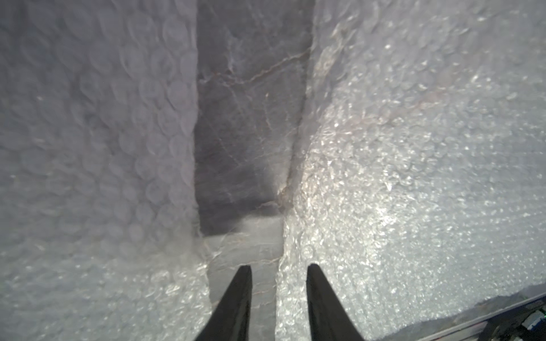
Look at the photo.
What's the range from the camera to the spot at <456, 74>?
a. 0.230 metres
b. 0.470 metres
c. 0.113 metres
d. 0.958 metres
c

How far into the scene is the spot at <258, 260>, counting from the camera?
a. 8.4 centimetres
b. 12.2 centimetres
b

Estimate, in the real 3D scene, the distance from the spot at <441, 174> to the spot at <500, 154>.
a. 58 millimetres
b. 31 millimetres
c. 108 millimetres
a

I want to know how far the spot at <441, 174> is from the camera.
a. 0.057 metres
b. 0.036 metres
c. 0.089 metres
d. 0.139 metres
d

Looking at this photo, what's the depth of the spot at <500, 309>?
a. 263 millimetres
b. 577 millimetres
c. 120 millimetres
a

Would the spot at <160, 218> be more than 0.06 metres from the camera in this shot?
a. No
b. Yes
b

